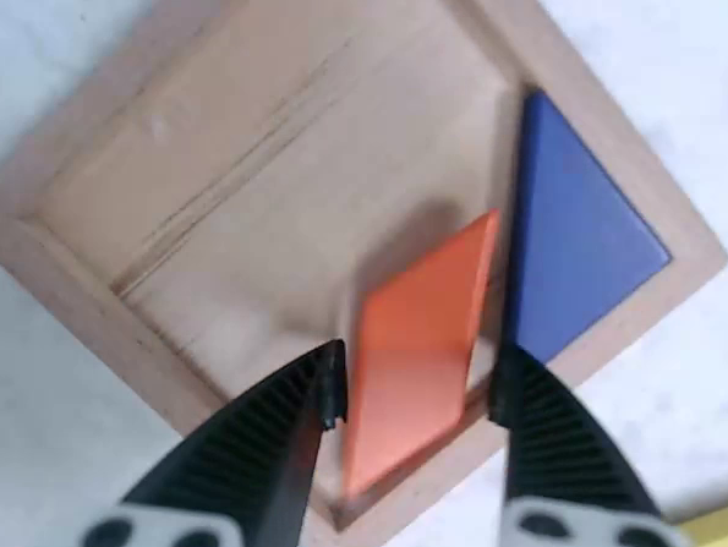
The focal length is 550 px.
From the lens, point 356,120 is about 0.120 m away.
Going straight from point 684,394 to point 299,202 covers 0.105 m.
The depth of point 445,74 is 0.118 m.
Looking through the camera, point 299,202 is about 0.124 m away.
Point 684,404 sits 0.136 m from the camera.
